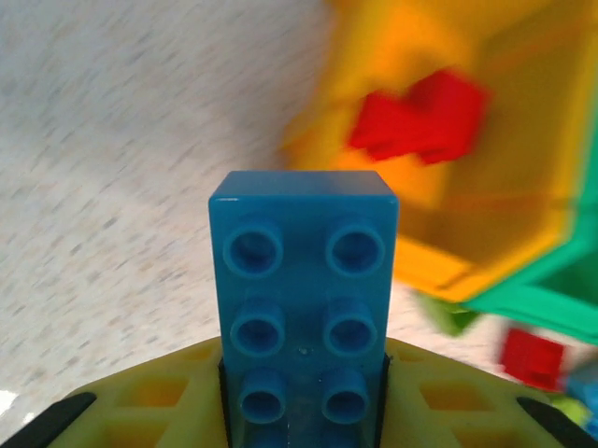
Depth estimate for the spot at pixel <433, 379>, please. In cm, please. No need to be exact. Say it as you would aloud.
seven centimetres

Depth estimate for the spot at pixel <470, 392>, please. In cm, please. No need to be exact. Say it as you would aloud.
seven centimetres

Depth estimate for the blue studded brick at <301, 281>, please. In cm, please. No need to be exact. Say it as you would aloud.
seven centimetres

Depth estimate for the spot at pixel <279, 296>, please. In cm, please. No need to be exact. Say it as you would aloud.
seven centimetres

